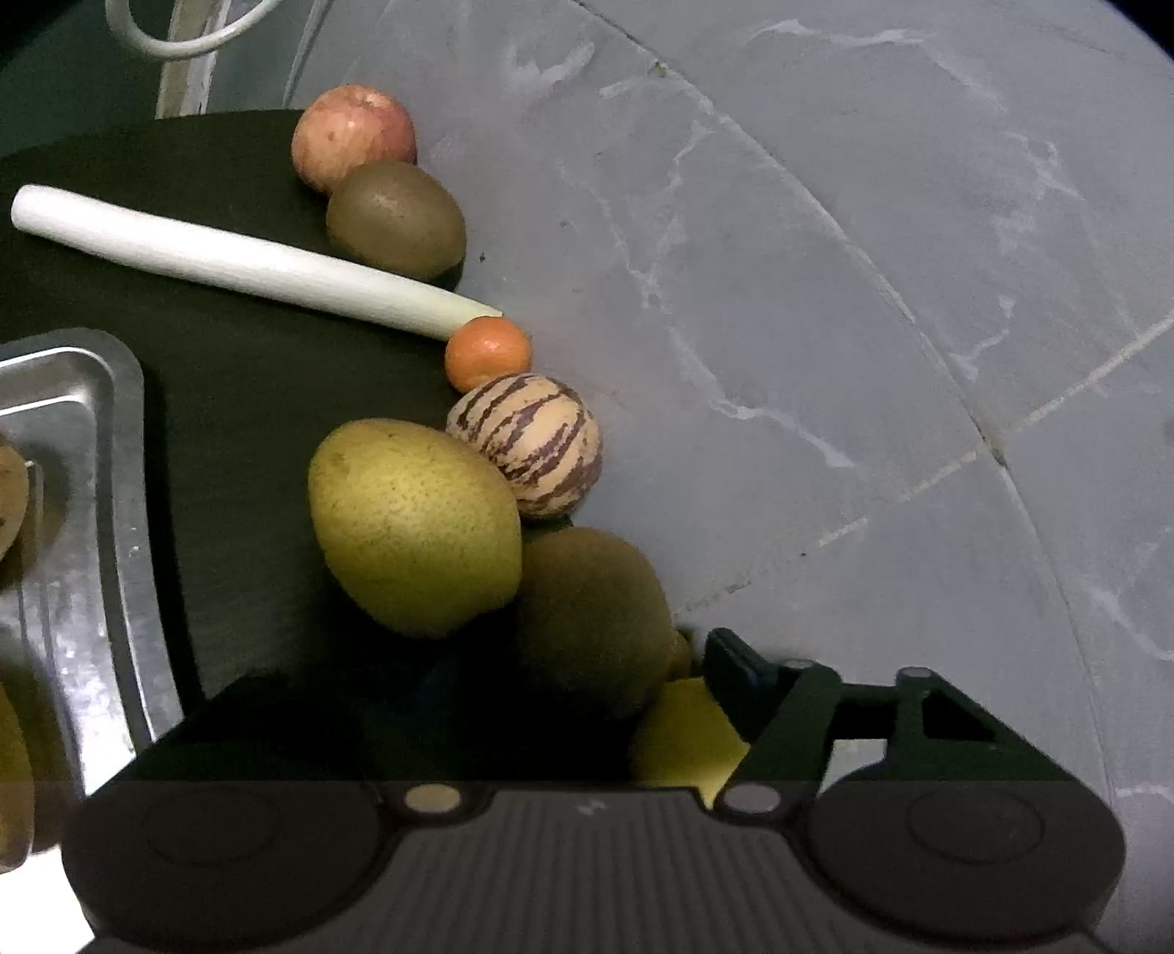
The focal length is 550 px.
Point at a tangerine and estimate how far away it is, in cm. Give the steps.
Position in the image: (487, 354)
Edge pixels: (444, 365), (527, 336)
Size in the image = sqrt((527 - 444)^2 + (365 - 336)^2) = 88 px
Real size ≈ 3.2 cm
Depth = focal length * real size / size in the image = 550 * 3.2 / 88 = 20.0 cm
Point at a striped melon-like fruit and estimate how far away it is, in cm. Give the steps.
Position in the image: (530, 442)
Edge pixels: (485, 382), (584, 496)
Size in the image = sqrt((584 - 485)^2 + (496 - 382)^2) = 151 px
Real size ≈ 4.7 cm
Depth = focal length * real size / size in the image = 550 * 4.7 / 151 = 17.1 cm
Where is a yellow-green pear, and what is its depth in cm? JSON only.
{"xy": [415, 525], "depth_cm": 12.1}
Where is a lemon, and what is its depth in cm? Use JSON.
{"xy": [682, 734], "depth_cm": 14.0}
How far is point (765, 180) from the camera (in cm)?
11.9
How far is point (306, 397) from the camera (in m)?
0.169
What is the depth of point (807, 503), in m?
0.140
